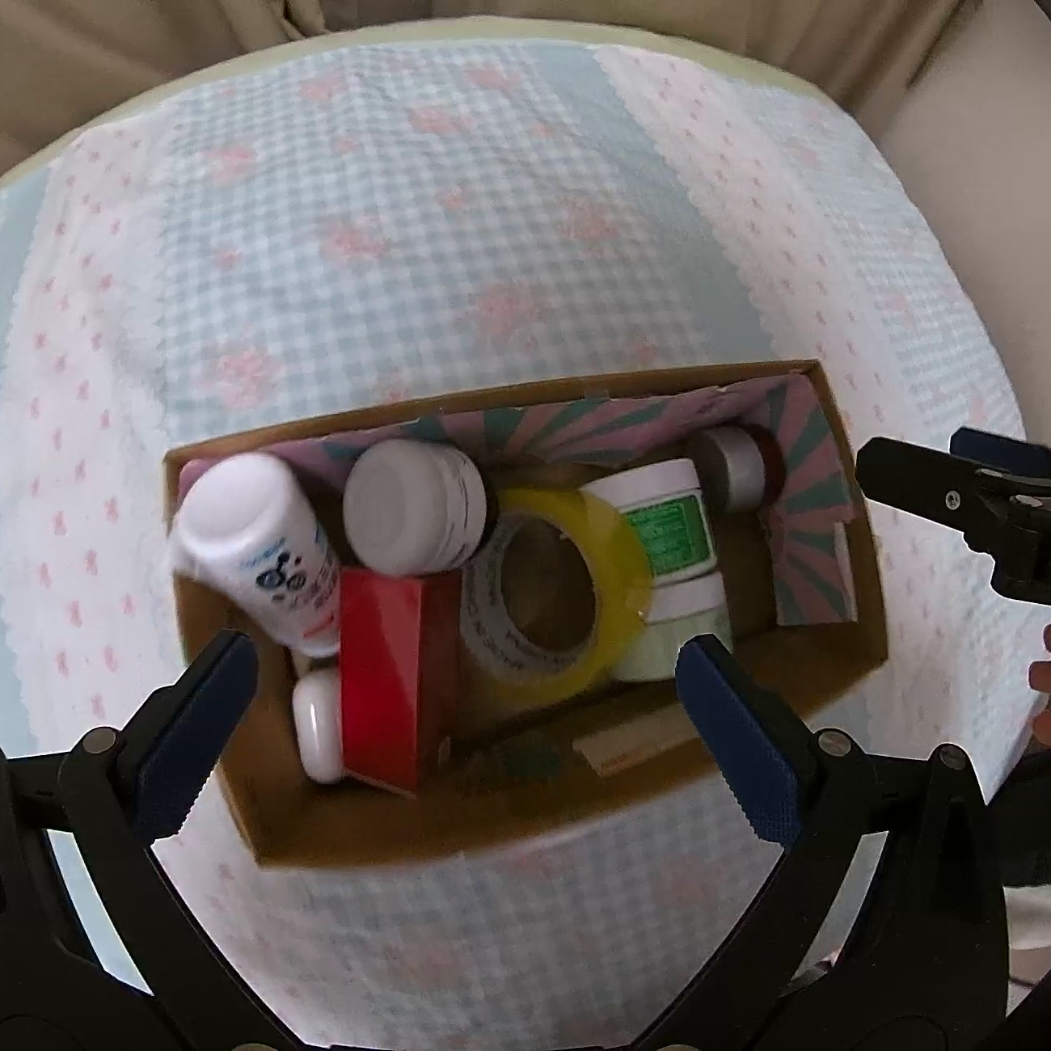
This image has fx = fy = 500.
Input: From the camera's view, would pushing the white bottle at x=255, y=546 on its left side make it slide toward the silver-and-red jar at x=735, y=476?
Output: Yes
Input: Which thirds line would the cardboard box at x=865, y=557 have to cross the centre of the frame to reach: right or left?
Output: Left
